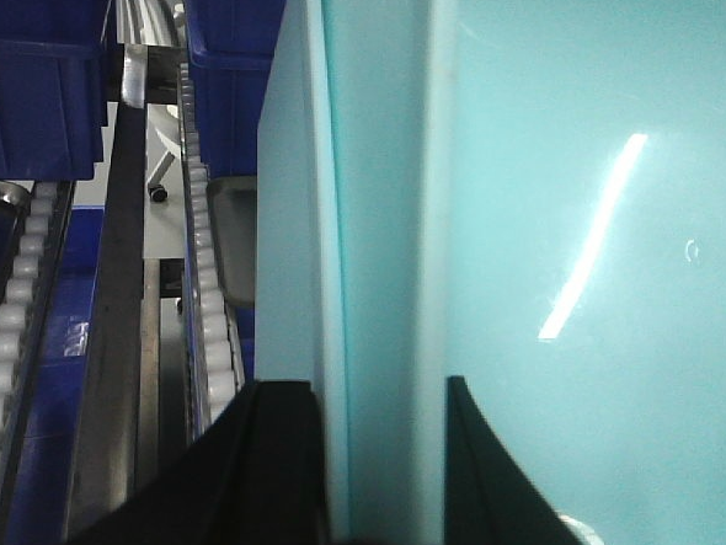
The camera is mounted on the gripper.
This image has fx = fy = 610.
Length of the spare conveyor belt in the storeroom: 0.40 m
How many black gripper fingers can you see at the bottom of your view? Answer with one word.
Two
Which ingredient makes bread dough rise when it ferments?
Yeast
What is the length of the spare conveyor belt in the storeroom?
0.40 m
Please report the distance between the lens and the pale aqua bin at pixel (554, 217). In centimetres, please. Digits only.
20.1
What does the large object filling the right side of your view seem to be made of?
It seems to be made of smooth, slightly shiny plastic.
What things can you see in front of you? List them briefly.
Pale aqua bin, dark blue bins, roller tracks, black gripper fingers
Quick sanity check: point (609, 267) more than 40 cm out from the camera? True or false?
False
